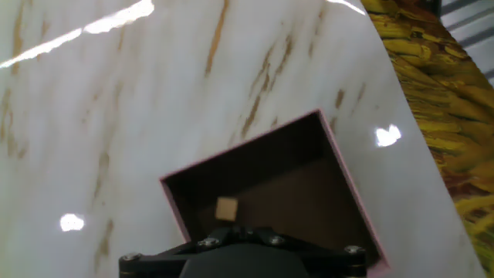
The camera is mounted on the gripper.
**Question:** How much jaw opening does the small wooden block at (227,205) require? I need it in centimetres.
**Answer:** 1.9 centimetres

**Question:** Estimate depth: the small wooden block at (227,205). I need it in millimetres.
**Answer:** 329 millimetres

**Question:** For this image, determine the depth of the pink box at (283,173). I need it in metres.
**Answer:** 0.348 metres

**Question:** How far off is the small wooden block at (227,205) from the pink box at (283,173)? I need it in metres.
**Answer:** 0.064 metres

